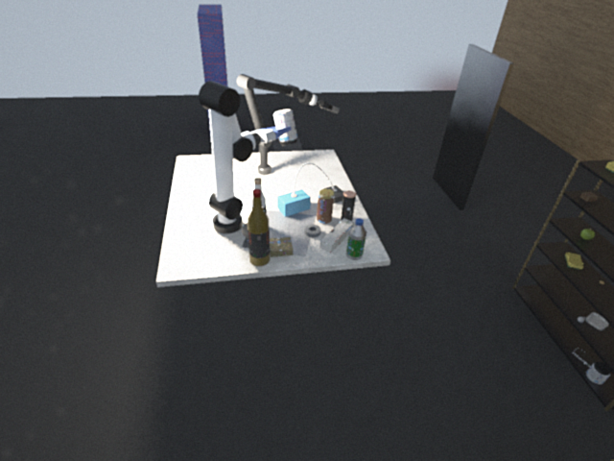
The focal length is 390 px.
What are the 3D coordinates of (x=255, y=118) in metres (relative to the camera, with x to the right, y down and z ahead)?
(-0.231, -0.503, 1.775)

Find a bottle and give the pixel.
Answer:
(356,240)

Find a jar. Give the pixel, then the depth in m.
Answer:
[285,122], 1.607 m

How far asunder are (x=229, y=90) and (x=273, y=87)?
568mm

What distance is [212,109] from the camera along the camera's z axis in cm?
131.7

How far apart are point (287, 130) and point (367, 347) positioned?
4.519ft

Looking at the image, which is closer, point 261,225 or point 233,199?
point 261,225

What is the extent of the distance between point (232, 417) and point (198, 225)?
100.5 cm

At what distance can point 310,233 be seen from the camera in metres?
1.581

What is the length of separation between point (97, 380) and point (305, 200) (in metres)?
1.481

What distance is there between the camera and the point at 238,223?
62.67 inches

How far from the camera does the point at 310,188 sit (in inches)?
74.50

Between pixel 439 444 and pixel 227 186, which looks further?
pixel 439 444

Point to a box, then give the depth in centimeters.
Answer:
(280,247), 148.9 centimeters

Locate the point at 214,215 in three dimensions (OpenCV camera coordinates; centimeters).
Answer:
(-38.2, -6.1, 162.9)

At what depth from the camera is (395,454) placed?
1.849 metres

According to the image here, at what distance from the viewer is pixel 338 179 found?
197.6cm

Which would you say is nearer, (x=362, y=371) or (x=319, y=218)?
(x=319, y=218)

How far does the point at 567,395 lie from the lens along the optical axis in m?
2.129

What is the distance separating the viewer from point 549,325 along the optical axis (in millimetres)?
2490
